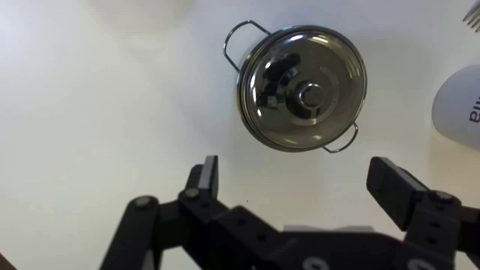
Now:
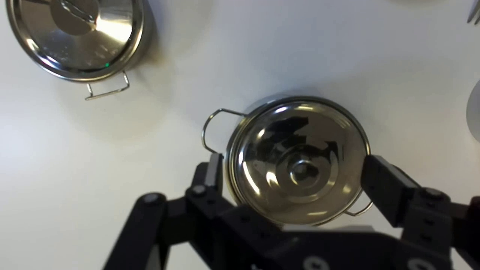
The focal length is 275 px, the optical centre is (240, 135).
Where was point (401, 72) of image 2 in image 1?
[401, 48]
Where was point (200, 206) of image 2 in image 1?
on the gripper
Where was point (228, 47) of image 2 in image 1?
out of view
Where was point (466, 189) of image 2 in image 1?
[415, 164]
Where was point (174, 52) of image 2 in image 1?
out of view
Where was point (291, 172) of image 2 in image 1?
[300, 93]
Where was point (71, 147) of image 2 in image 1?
[71, 24]
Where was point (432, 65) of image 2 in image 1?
[427, 50]
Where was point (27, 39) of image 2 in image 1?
out of view
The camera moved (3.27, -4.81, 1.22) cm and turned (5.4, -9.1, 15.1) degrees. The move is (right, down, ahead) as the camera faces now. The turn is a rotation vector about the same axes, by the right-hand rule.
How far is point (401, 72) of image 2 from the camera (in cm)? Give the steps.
Match in image 1: (401, 48)
Lens distortion: small
With the camera's turn undone = (401, 48) rotated by (-5.4, 9.1, -15.1) degrees = (430, 21)
Parallax in y = 21 - 72 = -51 px
Pixels from centre = 21 - 135 = -114 px
Depth = (focal length · move down - pixels from centre · move ahead) / parallax = (275 · (-4.81) - (-114) · 1.22) / (-51) = (-1322.75 - (-139.08)) / (-51) = -1183.67 / (-51) = 23.2 cm
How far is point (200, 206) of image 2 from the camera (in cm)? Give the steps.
Match in image 1: it moves with the camera, so can't triangulate
Estimated depth ≈ 11.2 cm
